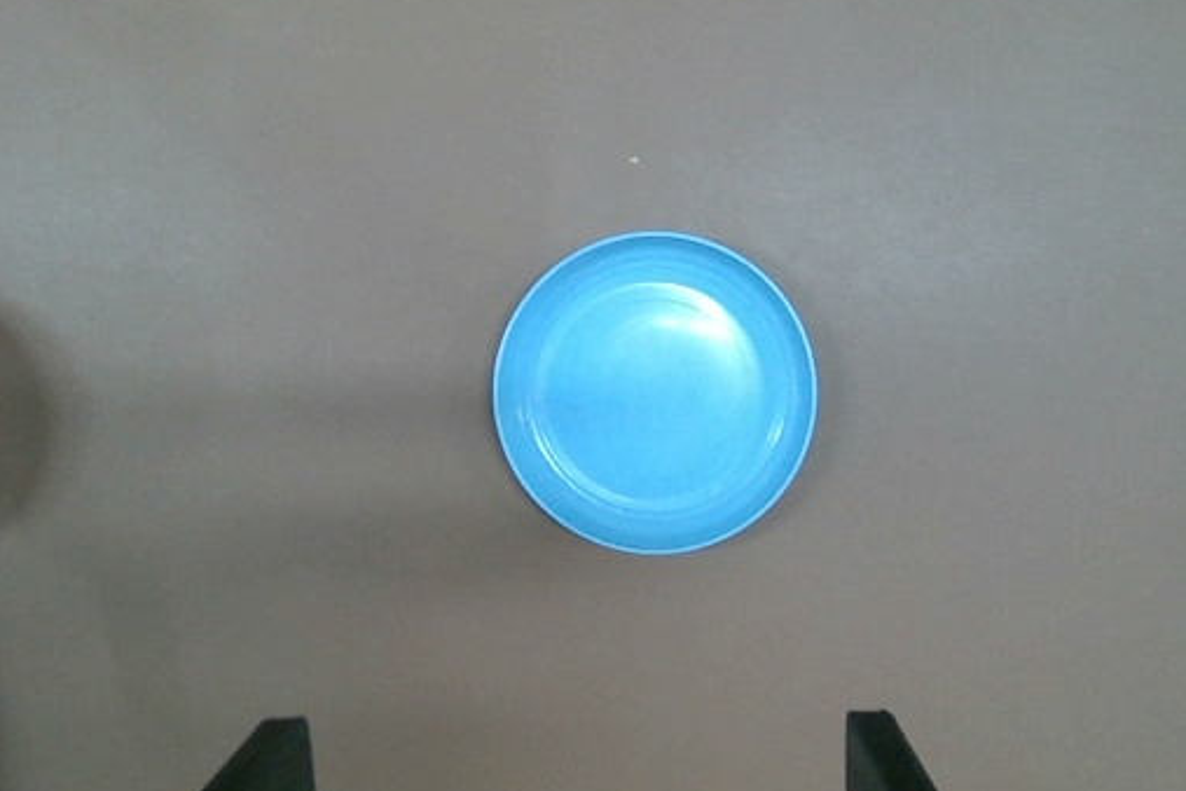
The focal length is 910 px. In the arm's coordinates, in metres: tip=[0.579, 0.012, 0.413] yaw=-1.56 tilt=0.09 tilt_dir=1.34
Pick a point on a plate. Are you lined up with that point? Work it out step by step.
Plate: pixel (658, 366)
Going straight down, the gripper lands at: (670, 432)
Error right in the picture ~ -0.008 m
Error up in the picture ~ 0.042 m
Picture right, in the arm's axes = (cos(yaw), sin(yaw)) = (cos(-1.56), sin(-1.56)) = (0.011, -1.000)
Picture up, in the arm's axes = (-sin(yaw), cos(yaw)) = (1.000, 0.011)
Move = error right * picture right + error up * picture up = -0.008 * (0.011, -1.000) + 0.042 * (1.000, 0.011) = (0.042, 0.008) m
Goal = tip + move = (0.579, 0.012) + (0.042, 0.008) = (0.621, 0.020) m
Distance to move = sqrt(0.042**2 + 0.008**2) = 0.043 m
Lined up (within 0.02 m)? 0.043 >= 0.02, so no
